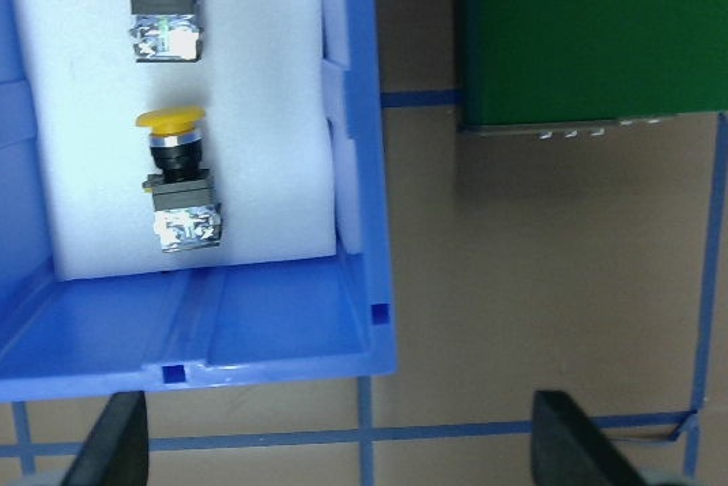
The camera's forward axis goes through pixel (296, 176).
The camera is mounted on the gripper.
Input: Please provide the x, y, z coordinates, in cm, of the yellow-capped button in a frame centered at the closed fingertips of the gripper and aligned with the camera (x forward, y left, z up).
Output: [17.9, 7.7, 8.8]
